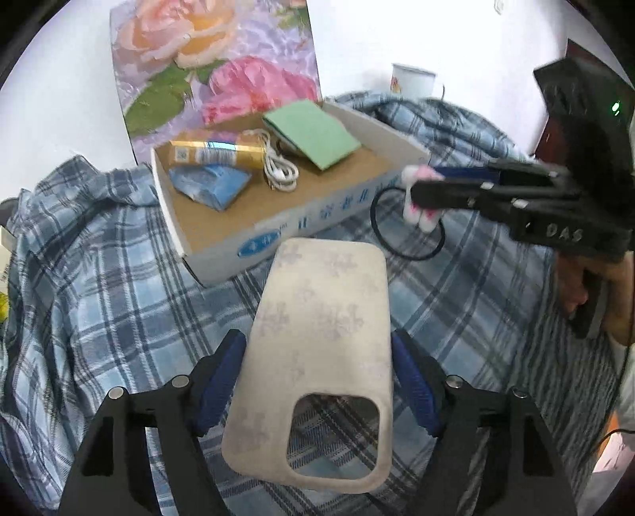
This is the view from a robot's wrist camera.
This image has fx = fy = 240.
depth of the beige soft phone case at column 322, row 341
Reply in plain English. It's roughly 4.4 inches from the lens.
Compute the depth of the charm at column 428, row 219 in camera coordinates. Reply in plain English. That's 5.6 inches.
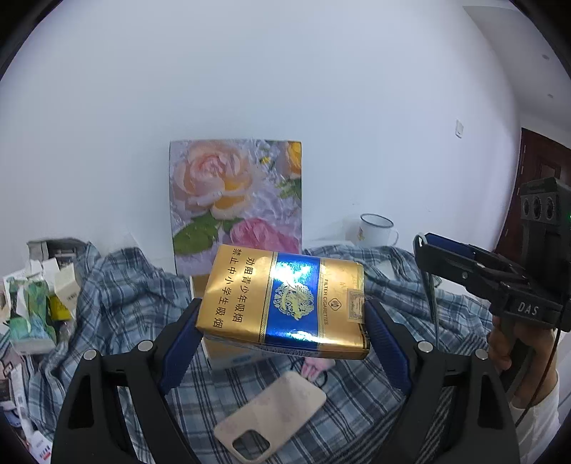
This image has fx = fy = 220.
depth of the shirt at column 125, row 303
Reply in plain English. It's roughly 12.5 inches from the lens.
Compute the depth of the spot at pixel column 313, row 161 in camera coordinates. Reply in plain English. That's 22.5 inches.
